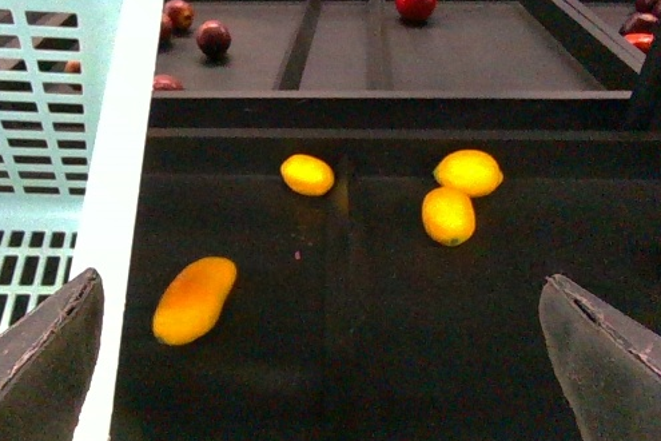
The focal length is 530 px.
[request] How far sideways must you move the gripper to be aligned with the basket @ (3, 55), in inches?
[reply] left by 6.2 in
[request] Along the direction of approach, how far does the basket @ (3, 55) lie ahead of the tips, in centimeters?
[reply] roughly 20.4 cm
